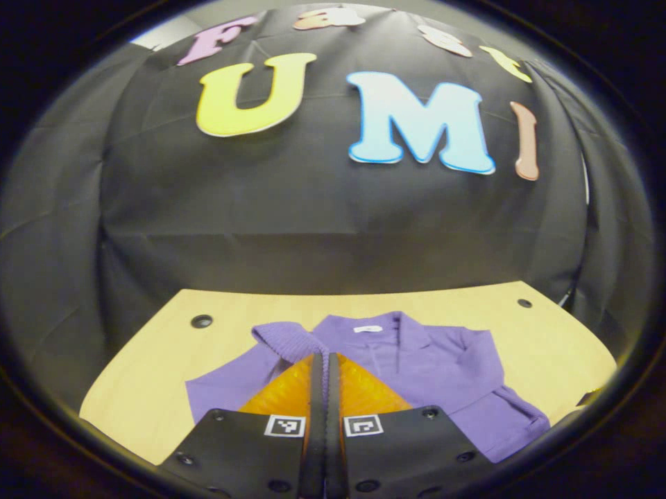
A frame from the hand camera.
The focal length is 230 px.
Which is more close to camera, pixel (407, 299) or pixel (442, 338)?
pixel (442, 338)
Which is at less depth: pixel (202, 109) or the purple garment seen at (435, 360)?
purple garment seen at (435, 360)
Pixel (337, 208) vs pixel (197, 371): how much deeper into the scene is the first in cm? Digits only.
24.4
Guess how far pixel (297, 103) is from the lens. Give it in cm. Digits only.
43.1
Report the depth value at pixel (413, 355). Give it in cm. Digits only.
34.4
